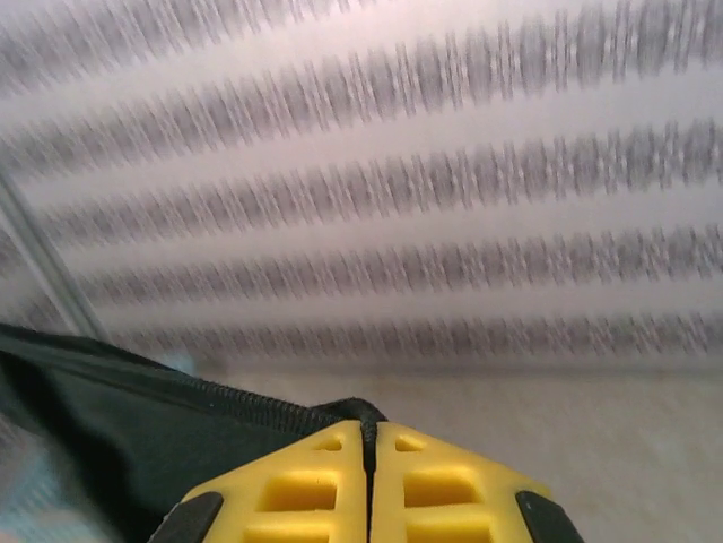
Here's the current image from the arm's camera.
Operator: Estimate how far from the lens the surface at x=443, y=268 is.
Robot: 67.3 cm
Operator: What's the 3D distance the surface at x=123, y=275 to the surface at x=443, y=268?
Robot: 60.0 cm
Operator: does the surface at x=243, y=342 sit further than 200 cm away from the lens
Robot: nope
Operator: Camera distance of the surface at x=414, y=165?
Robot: 60.2 cm
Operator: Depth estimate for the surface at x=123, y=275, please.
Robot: 84.0 cm
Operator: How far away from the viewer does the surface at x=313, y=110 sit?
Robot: 59.5 cm
